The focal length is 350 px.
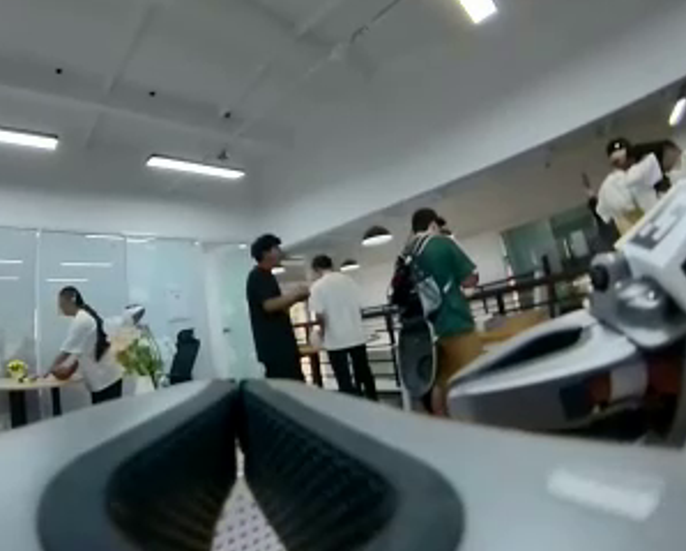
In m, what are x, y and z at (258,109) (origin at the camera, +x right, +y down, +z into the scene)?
(-0.974, -2.082, 3.962)

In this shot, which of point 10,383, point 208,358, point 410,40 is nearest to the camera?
point 10,383

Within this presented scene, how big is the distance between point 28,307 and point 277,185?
12.353 feet

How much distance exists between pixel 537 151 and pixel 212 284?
419.4 centimetres

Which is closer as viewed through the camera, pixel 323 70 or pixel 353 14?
pixel 353 14

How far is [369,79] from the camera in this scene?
400.2 centimetres

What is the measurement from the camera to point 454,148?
12.372ft

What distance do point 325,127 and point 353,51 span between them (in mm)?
1244

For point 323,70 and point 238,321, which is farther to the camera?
point 238,321

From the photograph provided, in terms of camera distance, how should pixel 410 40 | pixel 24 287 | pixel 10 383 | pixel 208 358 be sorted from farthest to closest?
pixel 208 358
pixel 410 40
pixel 24 287
pixel 10 383

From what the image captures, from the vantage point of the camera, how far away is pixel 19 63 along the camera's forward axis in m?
1.892

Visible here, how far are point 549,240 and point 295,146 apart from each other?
6.211 metres

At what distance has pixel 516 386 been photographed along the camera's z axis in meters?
0.178

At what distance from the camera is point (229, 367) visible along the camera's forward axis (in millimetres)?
4557

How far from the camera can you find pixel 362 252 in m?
6.514

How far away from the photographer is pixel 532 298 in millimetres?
7384

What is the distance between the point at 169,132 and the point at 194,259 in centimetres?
174.9

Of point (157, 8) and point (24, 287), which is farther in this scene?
point (24, 287)

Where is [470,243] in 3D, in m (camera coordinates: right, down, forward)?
(2.866, -0.655, 8.041)

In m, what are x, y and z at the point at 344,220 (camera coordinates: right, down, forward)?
(0.031, -0.715, 4.616)

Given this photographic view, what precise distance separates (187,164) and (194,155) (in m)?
1.472

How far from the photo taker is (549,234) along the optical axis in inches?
307.61

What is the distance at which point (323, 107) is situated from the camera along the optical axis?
4.354 meters
